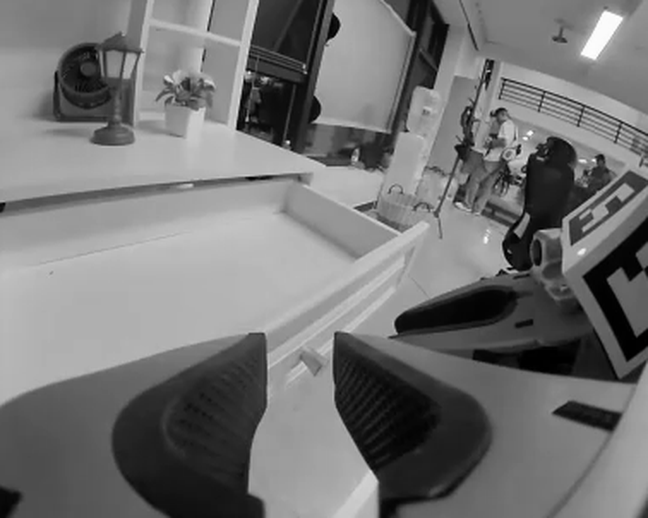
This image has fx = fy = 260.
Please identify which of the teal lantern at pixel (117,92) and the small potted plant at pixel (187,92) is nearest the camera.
teal lantern
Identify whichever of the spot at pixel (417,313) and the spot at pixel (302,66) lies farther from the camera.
spot at pixel (302,66)
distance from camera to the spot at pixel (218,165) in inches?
14.4
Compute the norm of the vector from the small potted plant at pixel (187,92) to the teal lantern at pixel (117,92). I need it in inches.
5.9
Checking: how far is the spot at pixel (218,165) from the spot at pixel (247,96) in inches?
53.7
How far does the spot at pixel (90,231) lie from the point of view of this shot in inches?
10.8
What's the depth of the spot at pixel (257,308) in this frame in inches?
13.3
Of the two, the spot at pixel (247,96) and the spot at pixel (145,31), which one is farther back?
spot at pixel (247,96)
